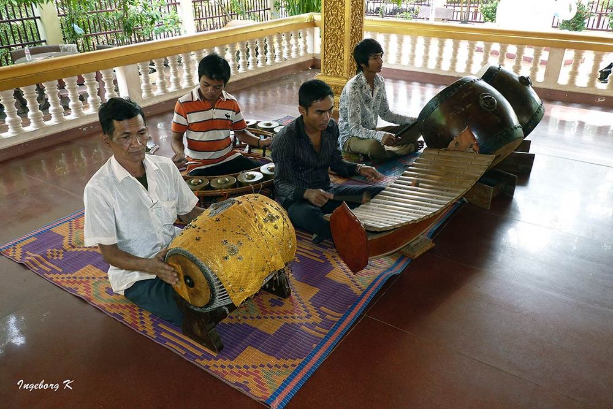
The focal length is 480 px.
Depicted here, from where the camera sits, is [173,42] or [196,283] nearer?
[196,283]

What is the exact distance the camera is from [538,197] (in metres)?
3.81

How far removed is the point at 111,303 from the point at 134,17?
9.28 meters

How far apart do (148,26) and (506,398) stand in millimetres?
10815

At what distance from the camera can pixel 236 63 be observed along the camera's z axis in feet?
22.7

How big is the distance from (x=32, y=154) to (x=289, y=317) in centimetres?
367

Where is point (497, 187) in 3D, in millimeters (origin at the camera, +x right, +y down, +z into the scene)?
(1485, -129, 3770)

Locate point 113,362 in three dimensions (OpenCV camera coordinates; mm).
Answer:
(-919, 752, 2305)

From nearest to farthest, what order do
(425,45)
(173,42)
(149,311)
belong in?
(149,311)
(173,42)
(425,45)

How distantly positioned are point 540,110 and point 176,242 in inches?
121

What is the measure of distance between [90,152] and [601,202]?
4.60 m

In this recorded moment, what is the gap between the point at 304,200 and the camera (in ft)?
10.3

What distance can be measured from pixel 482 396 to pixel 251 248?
1.19 meters

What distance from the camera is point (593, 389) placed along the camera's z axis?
2127 mm

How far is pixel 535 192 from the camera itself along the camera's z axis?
3.88m

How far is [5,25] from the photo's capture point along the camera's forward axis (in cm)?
938

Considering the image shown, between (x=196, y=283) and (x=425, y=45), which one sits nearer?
(x=196, y=283)

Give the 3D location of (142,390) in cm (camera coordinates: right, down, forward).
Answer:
(-73, 83, 215)

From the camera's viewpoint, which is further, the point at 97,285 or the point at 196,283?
the point at 97,285

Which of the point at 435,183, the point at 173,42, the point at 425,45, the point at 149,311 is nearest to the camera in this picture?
the point at 149,311

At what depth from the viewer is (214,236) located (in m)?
2.08

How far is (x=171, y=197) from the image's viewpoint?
8.14ft

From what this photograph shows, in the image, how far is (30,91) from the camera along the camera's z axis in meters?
4.89
